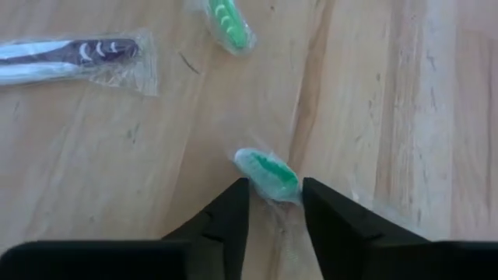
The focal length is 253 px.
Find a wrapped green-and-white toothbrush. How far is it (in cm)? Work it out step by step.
Location: (268, 173)
Edge pixels: (257, 150), (304, 264)
Size in pixels = √((304 - 257)² + (264 - 150)²) = 123 px
Real size ≈ 5.1 cm
Distance from the camera = focal length · real size / size in pixels = 253 · 5.1 / 123 = 10.5 cm
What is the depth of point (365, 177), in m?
0.116
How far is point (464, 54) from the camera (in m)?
0.141
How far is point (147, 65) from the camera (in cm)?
10.1
